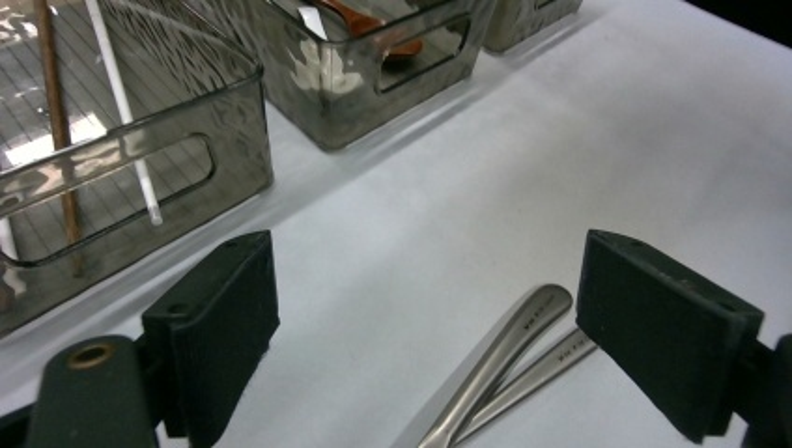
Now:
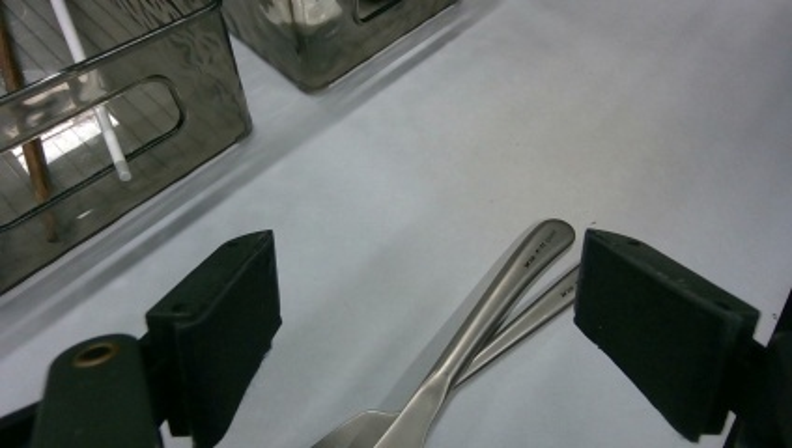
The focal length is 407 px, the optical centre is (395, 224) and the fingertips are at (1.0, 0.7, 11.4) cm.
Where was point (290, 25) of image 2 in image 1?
[317, 92]
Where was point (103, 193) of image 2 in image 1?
[130, 235]
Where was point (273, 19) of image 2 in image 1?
[302, 85]
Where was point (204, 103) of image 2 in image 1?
[233, 157]
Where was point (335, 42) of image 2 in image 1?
[356, 108]
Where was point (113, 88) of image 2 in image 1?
[157, 143]
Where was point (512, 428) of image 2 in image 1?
out of view
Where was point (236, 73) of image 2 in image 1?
[265, 133]
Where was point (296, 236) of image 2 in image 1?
[307, 285]
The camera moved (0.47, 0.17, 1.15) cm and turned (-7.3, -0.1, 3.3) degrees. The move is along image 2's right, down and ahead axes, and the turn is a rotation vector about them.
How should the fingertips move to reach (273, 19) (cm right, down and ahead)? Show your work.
Match in image 1: (302, 85)
Lens distortion: small
With the camera's turn undone = (302, 85) rotated by (7.3, 0.1, -3.3) degrees = (288, 30)
Disparity in x = 288 - 273 = 15 px
Pixels from centre = 288 - 395 = -107 px
Depth = (focal length * move right - pixels from centre * move ahead) / disparity = (407 * 0.47 - (-107) * 1.15) / 15 = (191.29 - (-123.05)) / 15 = 314.34 / 15 = 21.0 cm
Right of the camera = (x - centre x) * depth / focal length = (273 - 395) * 21.0 / 407 = -6.3 cm
Down from the camera = (y - centre y) * depth / focal length = (19 - 224) * 21.0 / 407 = -10.6 cm
From the fingertips = (right, down, depth) - fingertips = (-6.3, -10.6, 21.0) - (1.0, 0.7, 11.4) = (-7.3, -11.3, 9.6) cm
Between the fingers? no
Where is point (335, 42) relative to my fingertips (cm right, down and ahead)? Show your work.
Match in image 1: (356, 108)
Lens distortion: small, but there's too little parallax to triangulate reliably
Depth ≈ 21.9 cm
Right of the camera = (x - centre x) * depth / focal length = (335 - 395) * 21.9 / 407 = -3.2 cm
Down from the camera = (y - centre y) * depth / focal length = (42 - 224) * 21.9 / 407 = -9.8 cm
From the fingertips = (right, down, depth) - fingertips = (-3.2, -9.8, 21.9) - (1.0, 0.7, 11.4) = (-4.2, -10.5, 10.5) cm
Between the fingers? no
